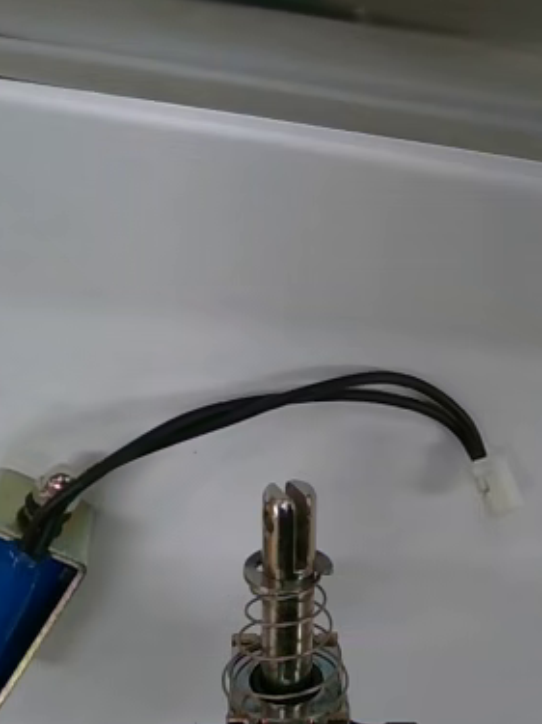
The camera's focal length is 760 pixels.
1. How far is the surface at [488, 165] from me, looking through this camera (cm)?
About 9.6 cm from the camera.
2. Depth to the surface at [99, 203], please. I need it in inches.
3.6 in, roughly.
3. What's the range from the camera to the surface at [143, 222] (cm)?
Roughly 9.3 cm.
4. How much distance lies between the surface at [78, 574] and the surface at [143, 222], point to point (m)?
Best guess: 0.045 m.
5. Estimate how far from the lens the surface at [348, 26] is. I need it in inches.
2.4 in or so.
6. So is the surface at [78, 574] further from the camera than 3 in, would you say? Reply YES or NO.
YES
